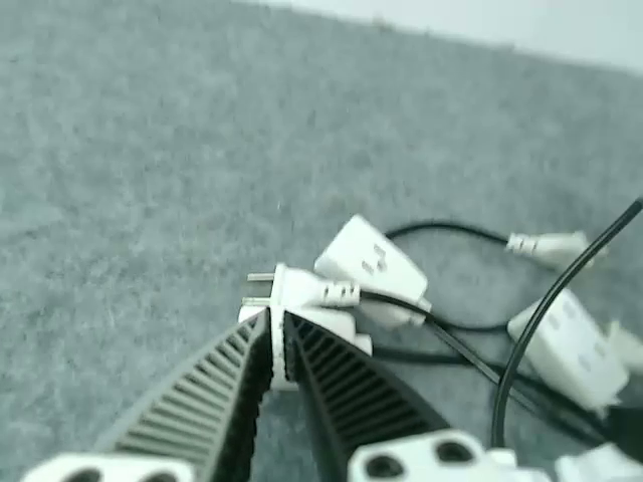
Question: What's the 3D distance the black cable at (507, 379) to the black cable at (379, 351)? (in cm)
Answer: Around 5.7 centimetres

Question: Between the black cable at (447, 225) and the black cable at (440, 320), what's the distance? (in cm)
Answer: Around 6.8 centimetres

